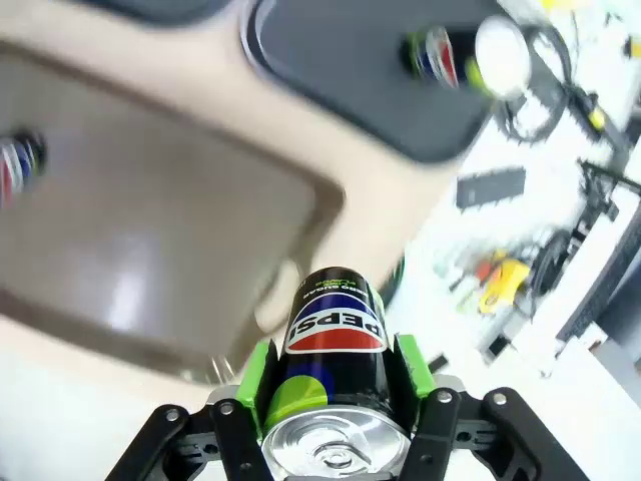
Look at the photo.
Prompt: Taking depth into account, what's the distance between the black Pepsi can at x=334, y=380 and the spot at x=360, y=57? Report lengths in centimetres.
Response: ~27.9cm

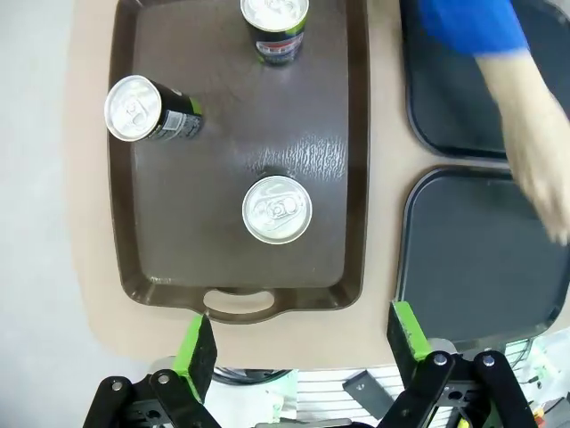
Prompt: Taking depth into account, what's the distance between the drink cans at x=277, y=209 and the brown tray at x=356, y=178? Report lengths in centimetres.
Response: ~14.5cm

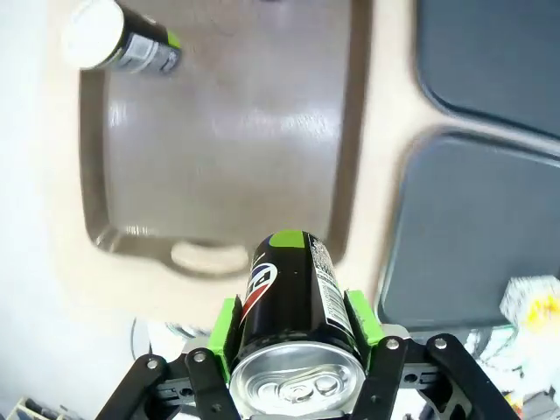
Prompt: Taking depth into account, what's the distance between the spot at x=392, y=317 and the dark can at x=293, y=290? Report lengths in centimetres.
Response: ~28.9cm

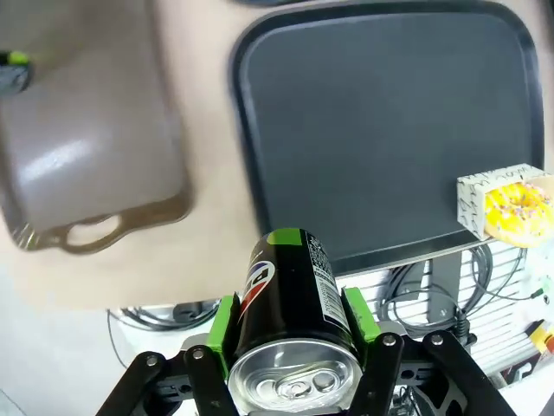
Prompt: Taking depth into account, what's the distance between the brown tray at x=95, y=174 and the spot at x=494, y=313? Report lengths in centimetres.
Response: ~76.4cm

